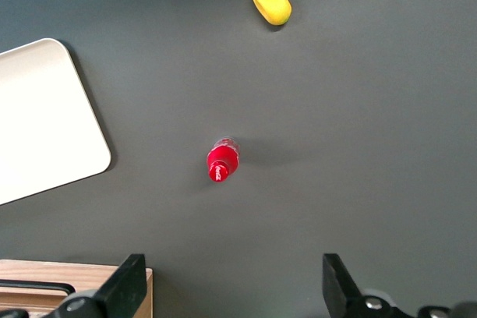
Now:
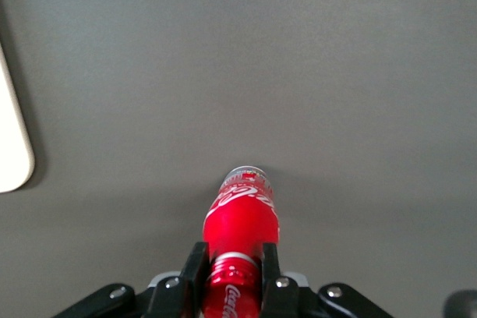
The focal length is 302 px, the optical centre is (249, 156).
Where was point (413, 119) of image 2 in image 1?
[304, 103]
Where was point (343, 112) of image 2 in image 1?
[266, 105]
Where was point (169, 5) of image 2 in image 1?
[167, 64]
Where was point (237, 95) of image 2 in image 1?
[209, 105]
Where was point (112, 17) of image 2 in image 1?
[139, 74]
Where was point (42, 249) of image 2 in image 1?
[118, 204]
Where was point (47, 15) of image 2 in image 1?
[106, 79]
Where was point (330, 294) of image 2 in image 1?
on the gripper
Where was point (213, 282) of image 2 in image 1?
moved
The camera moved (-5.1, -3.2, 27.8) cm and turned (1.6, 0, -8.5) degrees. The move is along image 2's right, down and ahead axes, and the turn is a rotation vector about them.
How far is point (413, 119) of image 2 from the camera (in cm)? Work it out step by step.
In image 1: (304, 103)
Lens distortion: small
With the camera's turn undone = (304, 103) rotated by (-1.6, 0, 8.5) degrees = (310, 120)
Parallax in x = 310 - 413 = -103 px
Pixels from centre = 310 - 249 = 61 px
Depth = (focal length * move right - pixels from centre * move ahead) / parallax = (302 * (-5.1) - 61 * 27.8) / (-103) = (-1540.2 - 1695.8) / (-103) = -3236 / (-103) = 31.4 cm
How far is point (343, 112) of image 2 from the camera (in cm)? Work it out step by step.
In image 1: (266, 105)
Lens distortion: small
With the camera's turn undone = (266, 105) rotated by (-1.6, 0, 8.5) degrees = (273, 117)
Parallax in x = 273 - 343 = -70 px
Pixels from centre = 273 - 249 = 24 px
Depth = (focal length * move right - pixels from centre * move ahead) / parallax = (302 * (-5.1) - 24 * 27.8) / (-70) = (-1540.2 - 667.2) / (-70) = -2207.4 / (-70) = 31.5 cm
